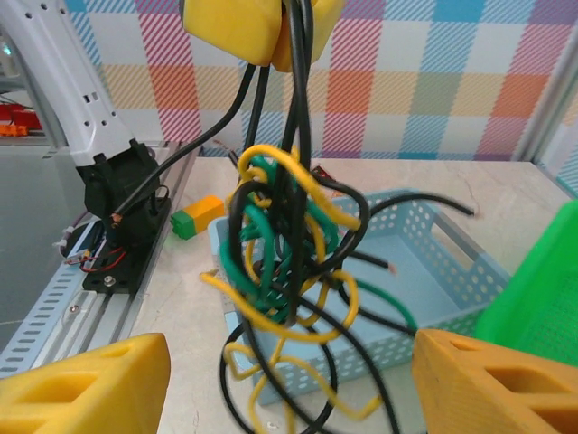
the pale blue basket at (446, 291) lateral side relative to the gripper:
right
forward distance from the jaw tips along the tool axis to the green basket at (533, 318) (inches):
10.1
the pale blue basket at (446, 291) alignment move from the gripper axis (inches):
right 8.1 / down 8.4
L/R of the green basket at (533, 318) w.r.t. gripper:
right
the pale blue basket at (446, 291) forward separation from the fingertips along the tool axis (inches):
11.8
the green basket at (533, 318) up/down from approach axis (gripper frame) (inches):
down 8.6
